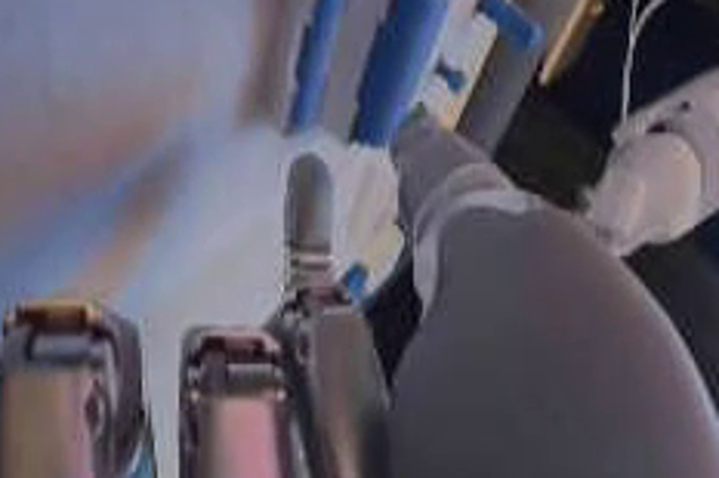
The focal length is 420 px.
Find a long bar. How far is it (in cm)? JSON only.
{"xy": [399, 60], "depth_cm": 15.0}
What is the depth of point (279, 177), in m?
0.174
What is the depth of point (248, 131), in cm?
14.0
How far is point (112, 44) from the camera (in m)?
0.078
